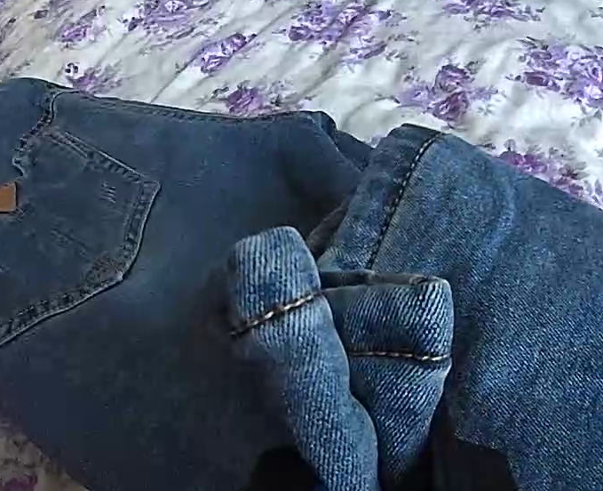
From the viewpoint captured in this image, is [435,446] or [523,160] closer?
[435,446]

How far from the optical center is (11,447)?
187mm

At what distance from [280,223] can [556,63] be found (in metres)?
0.188

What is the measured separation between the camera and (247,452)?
0.147 meters

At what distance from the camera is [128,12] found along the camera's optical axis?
41.2cm

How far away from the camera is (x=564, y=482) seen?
107 mm

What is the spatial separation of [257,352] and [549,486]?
0.243ft

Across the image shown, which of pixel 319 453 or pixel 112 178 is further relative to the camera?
pixel 112 178

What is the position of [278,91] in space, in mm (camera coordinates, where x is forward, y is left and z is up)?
(301, 14, 86)

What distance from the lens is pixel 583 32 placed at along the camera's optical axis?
29.1cm

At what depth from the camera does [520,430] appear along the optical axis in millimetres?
115

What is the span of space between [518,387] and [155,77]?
303mm

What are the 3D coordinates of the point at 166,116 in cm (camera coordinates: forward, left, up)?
(26.7, 6.9, 6.5)

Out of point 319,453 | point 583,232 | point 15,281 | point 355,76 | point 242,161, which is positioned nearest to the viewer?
point 319,453

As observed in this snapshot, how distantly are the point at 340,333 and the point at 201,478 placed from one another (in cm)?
7.3

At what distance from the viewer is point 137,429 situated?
0.519 feet

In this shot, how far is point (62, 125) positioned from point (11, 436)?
0.539 ft

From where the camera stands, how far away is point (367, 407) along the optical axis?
0.100 m

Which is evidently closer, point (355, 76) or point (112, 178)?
point (112, 178)

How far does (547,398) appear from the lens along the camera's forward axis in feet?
0.381

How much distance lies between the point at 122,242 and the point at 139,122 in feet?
0.263

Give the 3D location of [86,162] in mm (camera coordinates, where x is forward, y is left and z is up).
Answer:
(254, 107, 41)

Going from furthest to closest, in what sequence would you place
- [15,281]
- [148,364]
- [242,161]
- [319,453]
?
[242,161]
[15,281]
[148,364]
[319,453]
